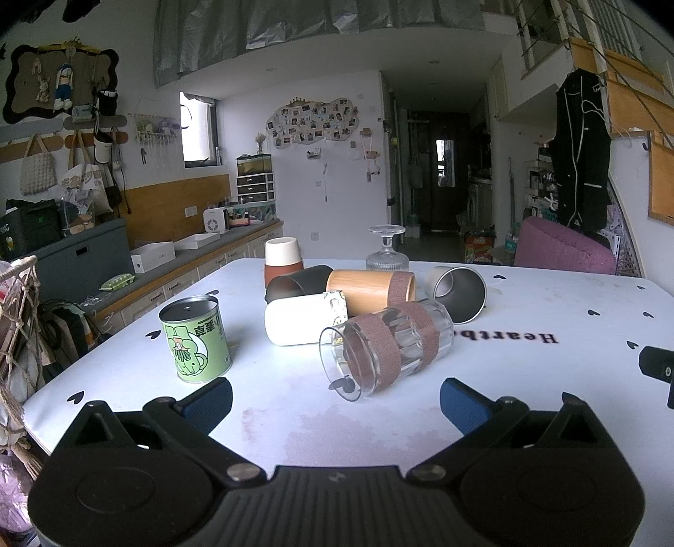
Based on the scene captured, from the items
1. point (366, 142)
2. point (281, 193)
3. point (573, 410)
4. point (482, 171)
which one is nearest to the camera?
point (573, 410)

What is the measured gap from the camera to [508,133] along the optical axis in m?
2.07

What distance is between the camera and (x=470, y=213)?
3.68 metres

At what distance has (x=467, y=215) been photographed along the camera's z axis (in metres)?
3.79

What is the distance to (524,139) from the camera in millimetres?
1998

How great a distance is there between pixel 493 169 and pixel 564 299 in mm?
2578

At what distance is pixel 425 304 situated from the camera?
331 millimetres

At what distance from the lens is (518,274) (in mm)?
617

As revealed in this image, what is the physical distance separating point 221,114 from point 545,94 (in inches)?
117.16

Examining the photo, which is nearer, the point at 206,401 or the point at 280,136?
the point at 206,401

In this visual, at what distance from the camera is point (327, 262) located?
740 millimetres

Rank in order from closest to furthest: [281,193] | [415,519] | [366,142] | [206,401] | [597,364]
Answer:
[415,519] < [206,401] < [597,364] < [366,142] < [281,193]

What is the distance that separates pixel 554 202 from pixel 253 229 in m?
2.21

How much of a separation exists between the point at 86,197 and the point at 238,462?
1.83 m

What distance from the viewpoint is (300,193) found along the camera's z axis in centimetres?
290.4

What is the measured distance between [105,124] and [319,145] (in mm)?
1906

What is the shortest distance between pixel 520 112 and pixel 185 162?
2.77 metres

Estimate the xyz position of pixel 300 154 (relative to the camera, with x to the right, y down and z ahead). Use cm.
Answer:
(-34.4, -146.2, 275.5)

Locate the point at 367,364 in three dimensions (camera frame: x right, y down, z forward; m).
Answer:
(0.029, 0.052, 0.286)

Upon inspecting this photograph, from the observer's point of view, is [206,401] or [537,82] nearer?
[206,401]

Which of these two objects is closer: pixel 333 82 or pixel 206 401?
pixel 206 401

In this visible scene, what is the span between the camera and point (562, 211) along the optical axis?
1.07 meters

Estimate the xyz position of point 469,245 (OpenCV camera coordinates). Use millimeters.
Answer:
(1278, -588, 2794)
